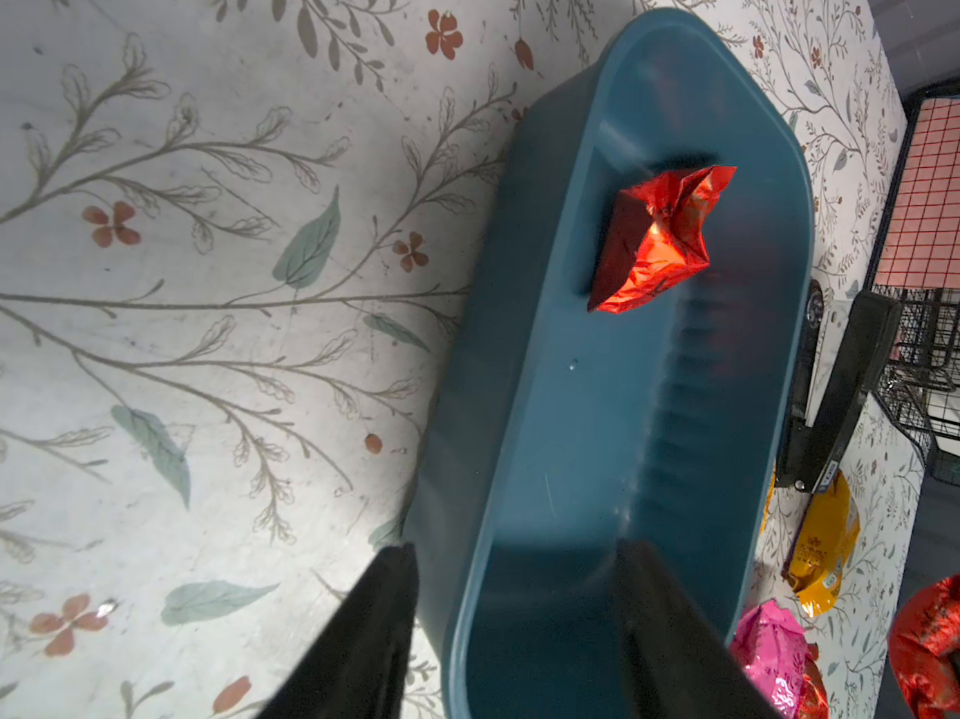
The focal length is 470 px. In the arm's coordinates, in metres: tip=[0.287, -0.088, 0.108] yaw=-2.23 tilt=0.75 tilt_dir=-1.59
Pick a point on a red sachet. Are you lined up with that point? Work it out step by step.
Red sachet: pixel (655, 251)
Where the gripper would land, going straight down: (354, 441)
Gap right in the image ~ 0.119 m
Gap up in the image ~ 0.067 m
Image right, in the arm's axes = (cos(yaw), sin(yaw)) = (cos(-2.23), sin(-2.23)) = (-0.612, -0.790)
Image up, in the arm's axes = (-sin(yaw), cos(yaw)) = (0.790, -0.612)
Move = gap right * image right + gap up * image up = 0.119 * (-0.612, -0.790) + 0.067 * (0.790, -0.612) = (-0.020, -0.135) m
Target = tip + move = (0.287, -0.088) + (-0.020, -0.135) = (0.267, -0.223) m
Distance to move = sqrt((-0.020)**2 + (-0.135)**2) = 0.136 m
Lined up (within 0.02 m)? 0.136 >= 0.02, so no
